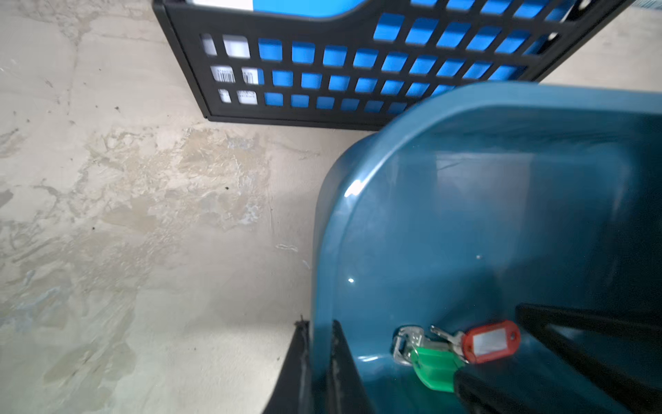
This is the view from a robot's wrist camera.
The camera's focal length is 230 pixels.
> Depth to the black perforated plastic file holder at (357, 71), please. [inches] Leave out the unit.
6.2
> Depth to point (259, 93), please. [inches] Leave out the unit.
6.9
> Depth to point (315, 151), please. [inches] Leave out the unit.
8.0
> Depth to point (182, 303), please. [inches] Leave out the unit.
6.1
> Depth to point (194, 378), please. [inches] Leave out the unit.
5.6
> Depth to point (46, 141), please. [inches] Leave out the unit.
7.0
